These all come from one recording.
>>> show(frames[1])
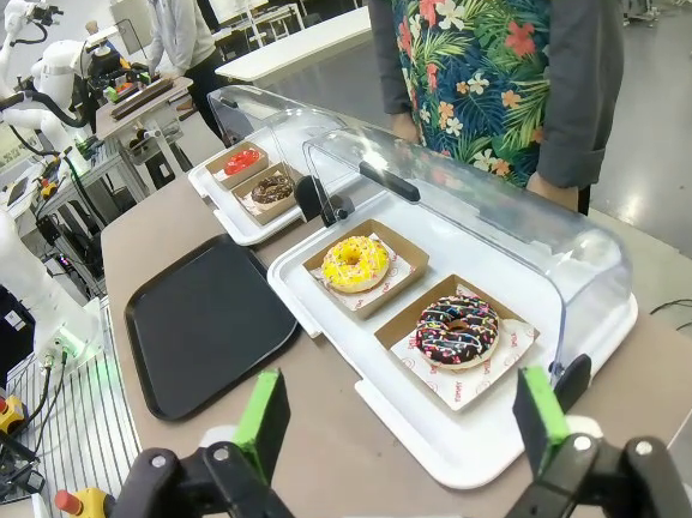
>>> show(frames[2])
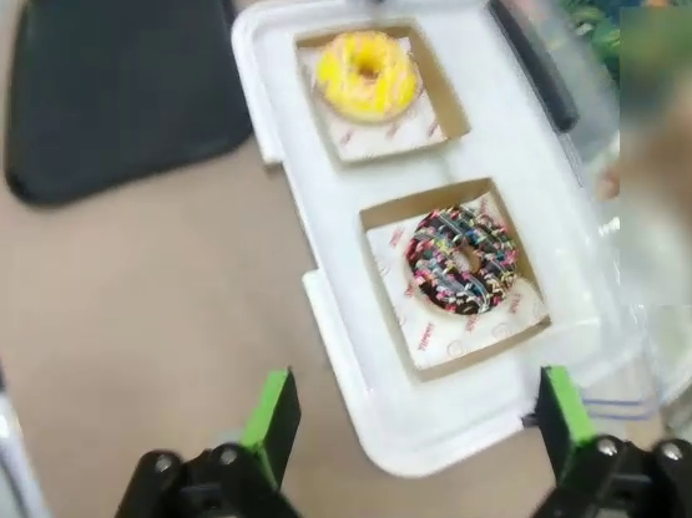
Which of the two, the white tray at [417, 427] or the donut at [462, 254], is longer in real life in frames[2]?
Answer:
white tray
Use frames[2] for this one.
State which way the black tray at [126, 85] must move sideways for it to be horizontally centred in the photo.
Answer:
right
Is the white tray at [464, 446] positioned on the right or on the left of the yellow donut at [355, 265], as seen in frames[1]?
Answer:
right
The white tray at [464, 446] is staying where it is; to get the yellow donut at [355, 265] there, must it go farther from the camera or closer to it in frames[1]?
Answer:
closer
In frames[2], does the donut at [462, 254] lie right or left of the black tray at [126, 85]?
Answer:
right
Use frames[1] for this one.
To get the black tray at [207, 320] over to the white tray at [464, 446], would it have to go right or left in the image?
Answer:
right
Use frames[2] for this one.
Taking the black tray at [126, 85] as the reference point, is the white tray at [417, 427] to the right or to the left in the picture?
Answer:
right
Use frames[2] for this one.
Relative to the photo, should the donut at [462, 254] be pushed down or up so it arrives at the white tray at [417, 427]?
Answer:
down
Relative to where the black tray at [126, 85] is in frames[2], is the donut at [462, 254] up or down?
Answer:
down
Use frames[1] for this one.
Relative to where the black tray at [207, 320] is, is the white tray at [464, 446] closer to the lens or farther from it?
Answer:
closer
